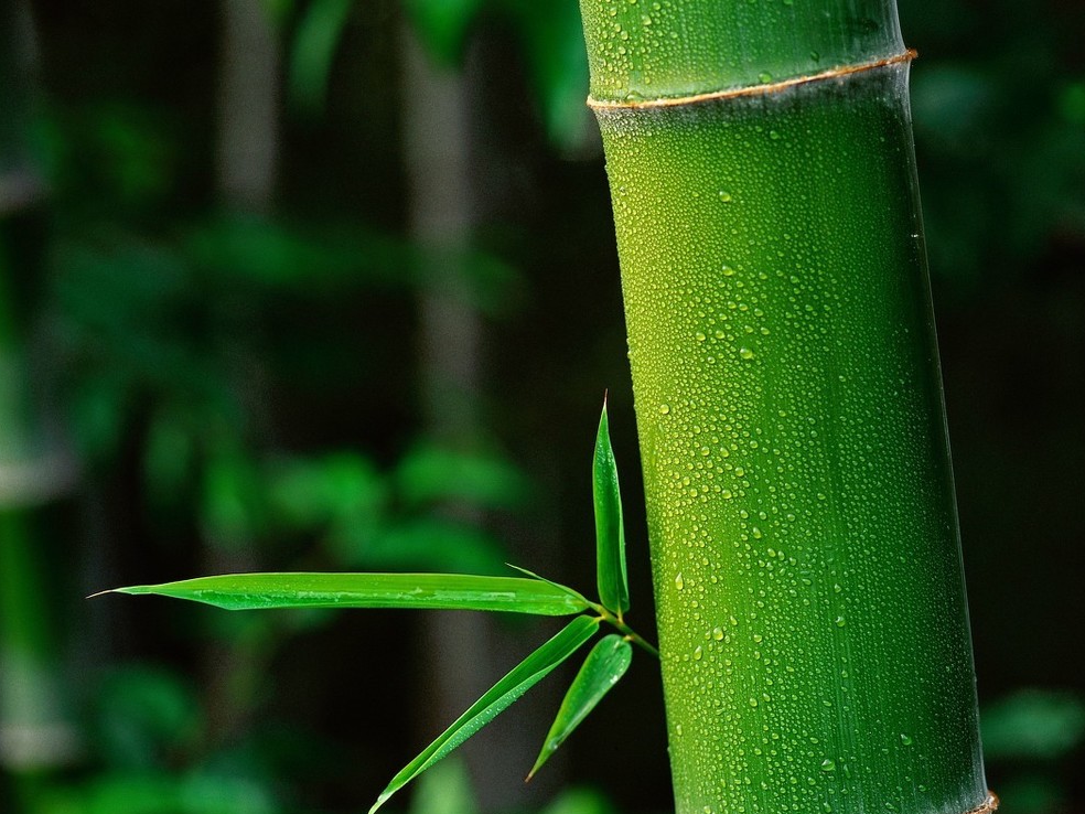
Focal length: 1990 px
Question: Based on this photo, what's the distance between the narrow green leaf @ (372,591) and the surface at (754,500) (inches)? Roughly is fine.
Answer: approx 4 in

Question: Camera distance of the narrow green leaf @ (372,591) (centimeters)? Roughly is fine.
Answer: The camera is 50 cm from the narrow green leaf @ (372,591).

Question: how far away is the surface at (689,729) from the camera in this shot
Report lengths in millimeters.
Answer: Estimated at 501 mm.

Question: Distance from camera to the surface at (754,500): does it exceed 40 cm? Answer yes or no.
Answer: yes

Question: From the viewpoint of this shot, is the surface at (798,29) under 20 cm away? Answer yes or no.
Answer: no

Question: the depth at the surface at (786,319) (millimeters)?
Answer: The surface at (786,319) sits about 474 mm away.

